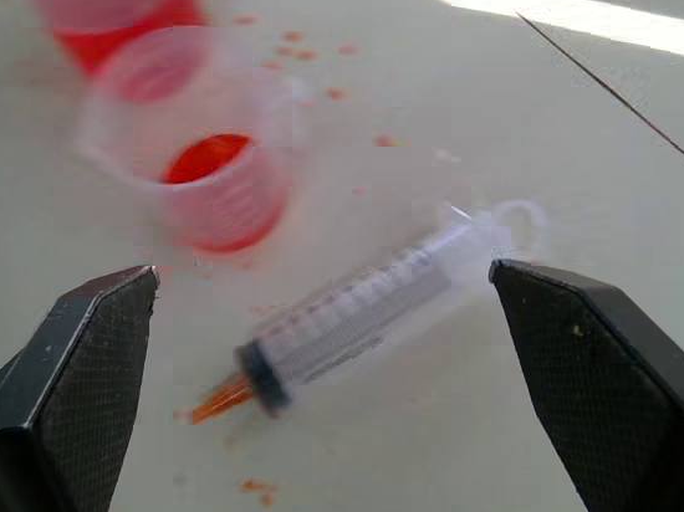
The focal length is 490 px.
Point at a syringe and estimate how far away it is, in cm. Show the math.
Pixel: (332, 332)
Endpoints: (344, 281), (387, 349)
Apparent span = √((387 − 344)² + (349 − 281)²) = 80 px
Actual span ≈ 3.8 cm
Depth = focal length × actual span / apparent span = 490 × 3.8 / 80 = 23.3 cm
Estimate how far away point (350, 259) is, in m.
0.245
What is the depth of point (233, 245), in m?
0.256
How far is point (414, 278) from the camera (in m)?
0.232
